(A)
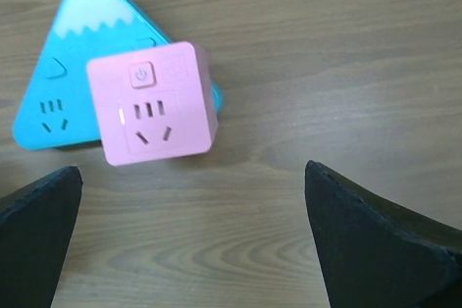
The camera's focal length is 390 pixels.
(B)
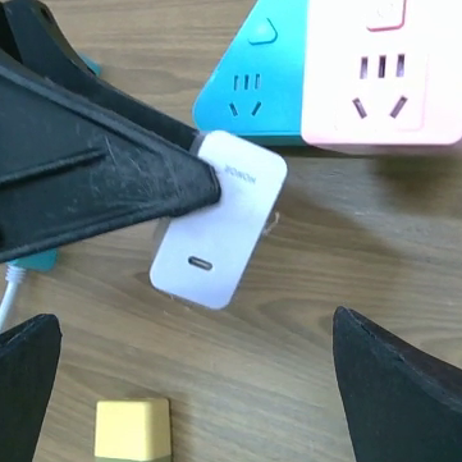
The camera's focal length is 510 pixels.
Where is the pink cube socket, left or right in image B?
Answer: right
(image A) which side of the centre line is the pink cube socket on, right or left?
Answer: left
